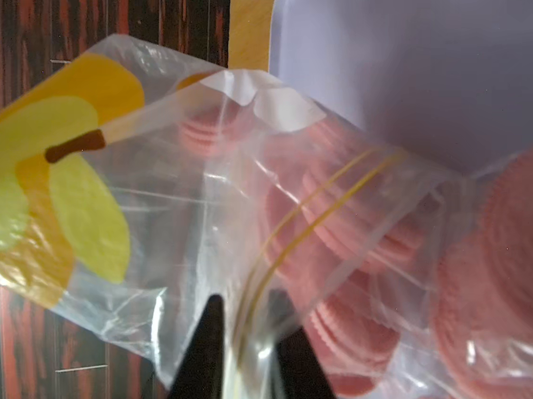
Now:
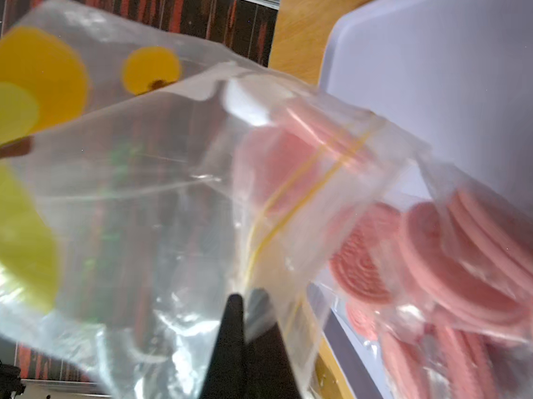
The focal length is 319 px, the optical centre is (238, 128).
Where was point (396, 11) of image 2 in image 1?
out of view
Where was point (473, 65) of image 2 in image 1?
[427, 6]
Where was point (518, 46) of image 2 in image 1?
out of view
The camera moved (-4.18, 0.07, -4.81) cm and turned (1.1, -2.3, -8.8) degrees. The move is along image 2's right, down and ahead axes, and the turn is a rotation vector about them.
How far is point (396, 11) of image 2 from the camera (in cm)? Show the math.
Match in image 1: out of view, so can't triangulate
Depth ≈ 26.5 cm
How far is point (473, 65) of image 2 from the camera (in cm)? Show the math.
Match in image 1: (427, 6)
Lens distortion: small, but non-square pixels can throw off triangulation
Depth ≈ 18.1 cm
